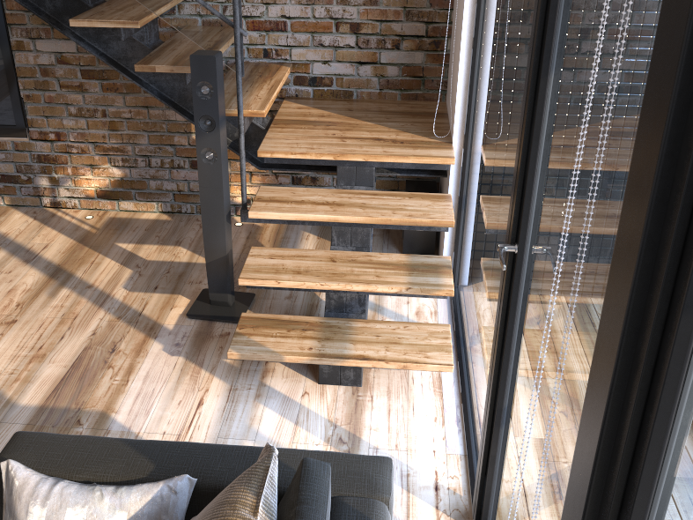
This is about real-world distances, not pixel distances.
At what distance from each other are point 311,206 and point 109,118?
1.67 metres

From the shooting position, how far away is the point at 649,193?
91 centimetres

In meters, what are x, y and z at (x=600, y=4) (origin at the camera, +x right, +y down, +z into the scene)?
(0.45, -0.45, 1.39)

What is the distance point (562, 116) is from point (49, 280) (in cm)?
301

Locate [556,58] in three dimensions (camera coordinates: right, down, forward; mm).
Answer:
(467, -449, 1755)

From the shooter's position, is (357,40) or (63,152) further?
(63,152)

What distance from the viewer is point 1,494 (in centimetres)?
192

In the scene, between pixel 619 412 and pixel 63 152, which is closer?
pixel 619 412

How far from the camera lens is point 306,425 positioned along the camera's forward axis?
2.96 metres

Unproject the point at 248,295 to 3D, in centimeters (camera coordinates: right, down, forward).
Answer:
(-48, 17, 378)

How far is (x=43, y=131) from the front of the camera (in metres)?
4.49

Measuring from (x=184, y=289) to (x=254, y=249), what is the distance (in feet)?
2.01

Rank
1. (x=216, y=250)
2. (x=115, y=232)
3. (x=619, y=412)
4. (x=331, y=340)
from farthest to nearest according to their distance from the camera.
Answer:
(x=115, y=232) > (x=216, y=250) > (x=331, y=340) > (x=619, y=412)

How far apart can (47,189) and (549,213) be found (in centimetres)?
370

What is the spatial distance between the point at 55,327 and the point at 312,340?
4.10ft

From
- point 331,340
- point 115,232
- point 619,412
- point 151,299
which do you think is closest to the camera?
point 619,412

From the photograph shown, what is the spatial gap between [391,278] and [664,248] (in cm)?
233

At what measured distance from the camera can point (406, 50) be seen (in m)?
4.14

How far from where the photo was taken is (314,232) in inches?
176

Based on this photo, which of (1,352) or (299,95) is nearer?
(1,352)

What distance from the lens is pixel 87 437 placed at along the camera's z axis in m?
1.99

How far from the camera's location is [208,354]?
336 centimetres

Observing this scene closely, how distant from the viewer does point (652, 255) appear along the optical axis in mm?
933
